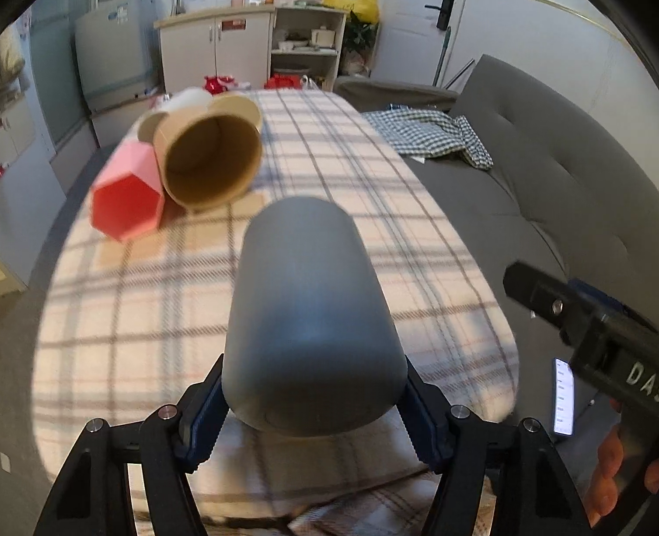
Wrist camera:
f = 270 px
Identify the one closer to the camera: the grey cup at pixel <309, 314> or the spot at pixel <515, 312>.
the grey cup at pixel <309, 314>
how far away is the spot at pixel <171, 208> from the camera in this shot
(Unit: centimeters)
21.5 centimeters
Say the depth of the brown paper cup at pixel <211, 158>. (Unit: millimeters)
255 millimeters
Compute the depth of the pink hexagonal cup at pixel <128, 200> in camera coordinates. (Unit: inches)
6.4 inches
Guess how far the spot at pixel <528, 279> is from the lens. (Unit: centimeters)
9.9 centimeters
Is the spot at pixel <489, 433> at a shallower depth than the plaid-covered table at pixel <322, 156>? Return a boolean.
true
